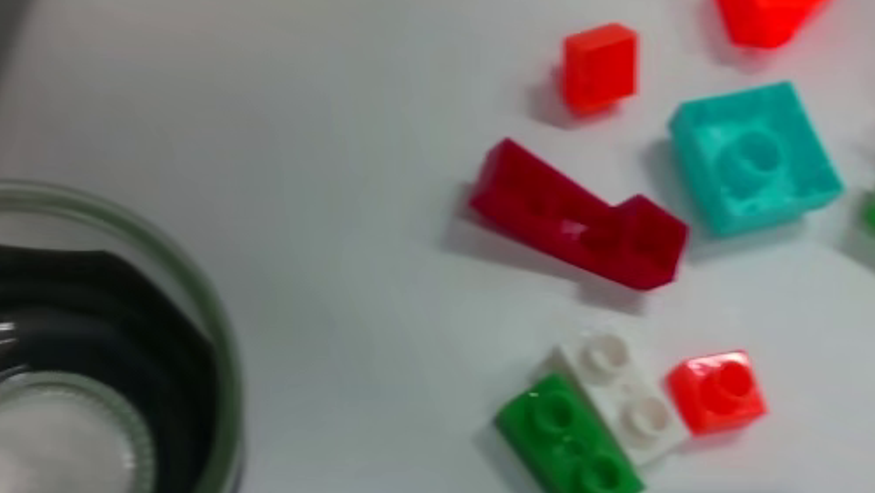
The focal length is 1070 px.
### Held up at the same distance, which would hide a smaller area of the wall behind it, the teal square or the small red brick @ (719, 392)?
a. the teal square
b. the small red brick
b. the small red brick

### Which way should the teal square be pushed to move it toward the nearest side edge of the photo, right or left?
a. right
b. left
a. right

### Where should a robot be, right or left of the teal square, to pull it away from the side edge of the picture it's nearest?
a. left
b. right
a. left

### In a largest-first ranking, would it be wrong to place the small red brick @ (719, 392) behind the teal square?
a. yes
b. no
b. no

